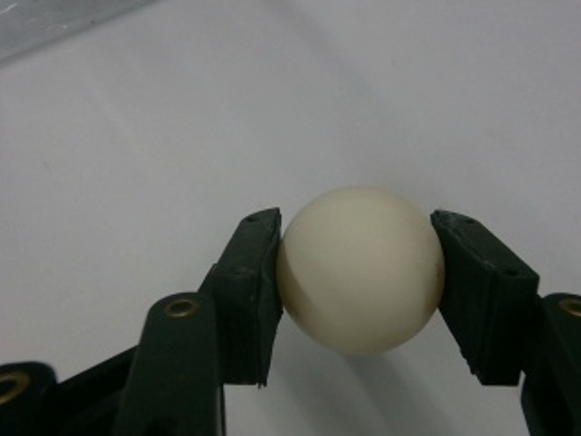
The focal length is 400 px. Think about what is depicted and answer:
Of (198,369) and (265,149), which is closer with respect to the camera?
(198,369)

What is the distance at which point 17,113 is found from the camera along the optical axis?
0.596 ft

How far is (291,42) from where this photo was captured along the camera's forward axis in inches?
7.52

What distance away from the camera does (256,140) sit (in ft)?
0.56

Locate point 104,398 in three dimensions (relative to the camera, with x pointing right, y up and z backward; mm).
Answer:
(-29, -28, -64)

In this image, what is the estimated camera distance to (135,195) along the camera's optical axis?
0.535 feet

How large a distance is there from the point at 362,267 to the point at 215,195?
0.10 meters

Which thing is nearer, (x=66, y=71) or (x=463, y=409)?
(x=463, y=409)

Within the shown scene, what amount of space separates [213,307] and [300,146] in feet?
0.37

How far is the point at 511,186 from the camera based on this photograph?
0.510ft

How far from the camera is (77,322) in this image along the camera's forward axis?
0.14 meters

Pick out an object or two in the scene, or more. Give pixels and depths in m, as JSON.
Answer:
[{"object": "cream-white ball", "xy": [358, 269], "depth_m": 0.066}]

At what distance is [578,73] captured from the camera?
0.577ft

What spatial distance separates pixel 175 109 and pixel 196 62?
1.11 inches

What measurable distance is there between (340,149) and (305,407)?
0.327 ft

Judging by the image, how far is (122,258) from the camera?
0.15 metres

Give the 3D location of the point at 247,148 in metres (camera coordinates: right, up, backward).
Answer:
(-0.018, 0.030, -0.169)

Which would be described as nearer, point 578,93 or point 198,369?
point 198,369
